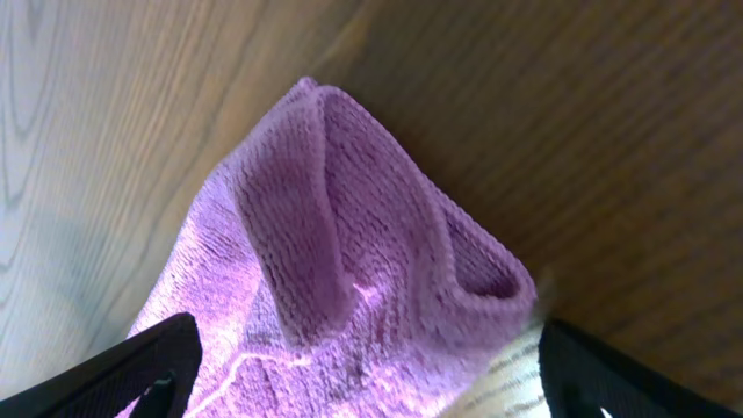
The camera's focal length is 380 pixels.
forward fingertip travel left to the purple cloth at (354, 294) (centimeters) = 1.1
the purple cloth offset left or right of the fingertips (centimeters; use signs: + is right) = -0.3
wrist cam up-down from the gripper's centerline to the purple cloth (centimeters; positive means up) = 0.7
